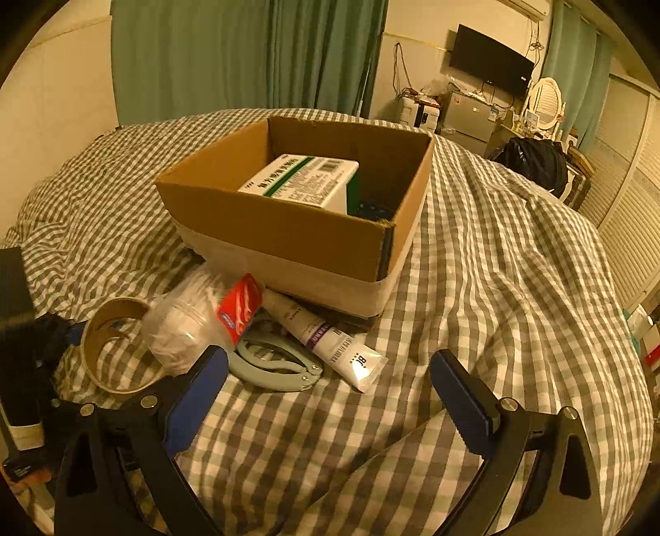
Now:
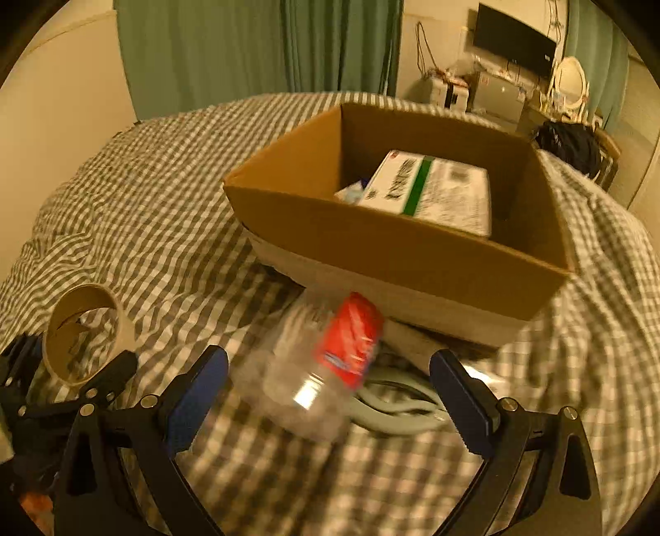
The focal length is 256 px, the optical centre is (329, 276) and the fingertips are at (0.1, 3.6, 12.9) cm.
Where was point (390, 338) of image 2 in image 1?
[267, 306]
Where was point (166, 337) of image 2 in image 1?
[110, 300]
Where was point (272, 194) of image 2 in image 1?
[186, 187]
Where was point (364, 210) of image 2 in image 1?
[237, 194]
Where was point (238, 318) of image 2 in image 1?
[163, 288]
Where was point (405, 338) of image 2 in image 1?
[280, 305]
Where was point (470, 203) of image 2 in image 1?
[324, 185]
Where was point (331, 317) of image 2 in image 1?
[224, 287]
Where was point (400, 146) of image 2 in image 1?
[313, 150]
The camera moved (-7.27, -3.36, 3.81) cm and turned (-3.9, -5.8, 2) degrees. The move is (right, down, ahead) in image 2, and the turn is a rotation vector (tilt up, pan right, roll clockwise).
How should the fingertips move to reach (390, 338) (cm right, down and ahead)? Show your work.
Match in image 1: (267, 306)
Lens distortion: small
Corrected for the turn = (267, 306) rotated by (3.9, 5.8, -2) degrees = (295, 290)
Disparity in x = 295 − 390 = -95 px
Pixels from centre = 295 − 329 = -34 px
Depth = (focal length × move right − pixels from centre × move ahead) / disparity = (256 × (-7.27) − (-34) × 3.81) / (-95) = (-1861.12 − (-129.54)) / (-95) = -1731.58 / (-95) = 18.2 cm
Right of the camera ≈ 4.5 cm
Down from the camera ≈ 4.6 cm
Offset = (right, down, depth) − fingertips = (4.5, 4.6, 18.2) − (0.1, 3.6, 12.9) = (4.4, 1.0, 5.3) cm
Would the fingertips close on that exact spot? no
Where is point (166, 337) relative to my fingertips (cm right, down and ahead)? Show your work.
Match in image 1: (110, 300)
Lens distortion: large, but it mostly cancels out here
Corrected for the turn = (110, 300) rotated by (3.9, 5.8, -2) degrees = (153, 288)
Disparity in y = 288 − 337 = -49 px
Pixels from centre = 288 − 276 = 12 px
Depth = (focal length × move down − pixels from centre × move ahead) / disparity = (256 × (-3.36) − 12 × 3.81) / (-49) = (-860.16 − 45.72) / (-49) = -905.88 / (-49) = 18.5 cm
Right of the camera ≈ -14.3 cm
Down from the camera ≈ 5.3 cm
Offset = (right, down, depth) − fingertips = (-14.3, 5.3, 18.5) − (0.1, 3.6, 12.9) = (-14.4, 1.7, 5.6) cm
Would the fingertips close on that exact spot? no
